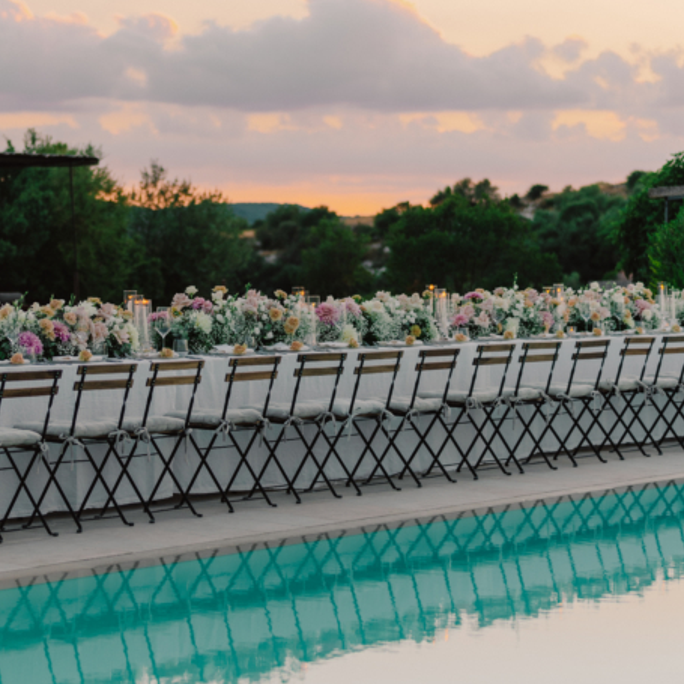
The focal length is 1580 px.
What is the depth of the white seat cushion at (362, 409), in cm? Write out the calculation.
Edge pixels: (332, 411), (386, 411)
True size ≈ 35.9 cm
Size in pixels = 386 − 332 = 54 px
Depth = focal length × true size ÷ size in pixels = 1580 × 35.9 ÷ 54 = 1050.4 cm
